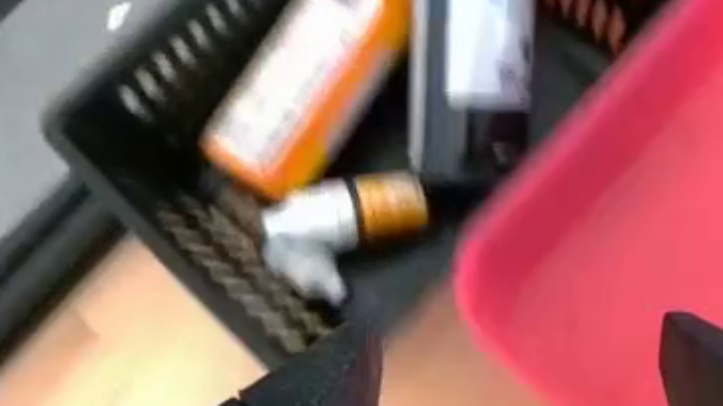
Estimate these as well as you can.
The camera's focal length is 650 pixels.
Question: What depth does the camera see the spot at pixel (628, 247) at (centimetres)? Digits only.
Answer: 19.0

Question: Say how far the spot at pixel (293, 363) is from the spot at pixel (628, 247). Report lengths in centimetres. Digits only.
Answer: 13.9

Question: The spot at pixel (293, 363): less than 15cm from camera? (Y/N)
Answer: Y

